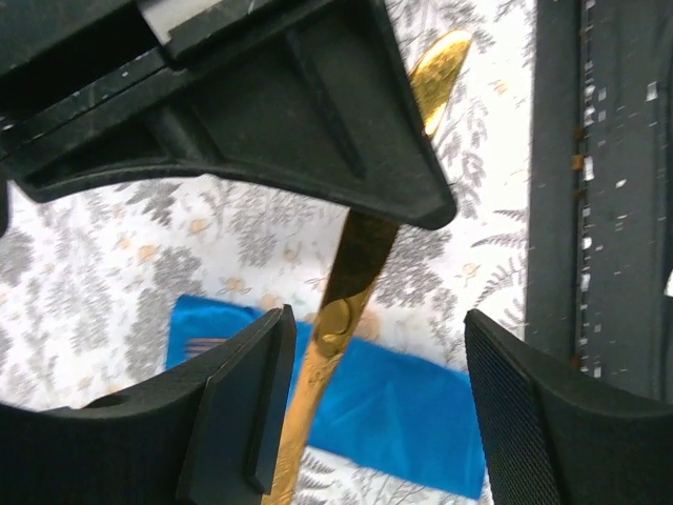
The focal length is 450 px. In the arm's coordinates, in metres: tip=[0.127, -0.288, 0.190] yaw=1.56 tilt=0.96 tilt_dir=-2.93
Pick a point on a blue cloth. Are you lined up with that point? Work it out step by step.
Blue cloth: at (395, 421)
Spot straight below the gripper: (453, 297)
Gap right in the picture ≈ -0.037 m
Gap up in the picture ≈ -0.085 m
Picture right, in the arm's axes = (cos(yaw), sin(yaw)) = (cos(1.56), sin(1.56)) = (0.011, 1.000)
Picture up, in the arm's axes = (-sin(yaw), cos(yaw)) = (-1.000, 0.011)
Move = gap right * picture right + gap up * picture up = -0.037 * (0.011, 1.000) + (-0.085) * (-1.000, 0.011) = (0.085, -0.038) m
Goal = tip + move = (0.127, -0.288) + (0.085, -0.038) = (0.212, -0.326) m
Length of the move = sqrt(0.085^2 + (-0.038)^2) = 0.093 m
Lined up (within 0.02 m)? 0.093 >= 0.02, so no
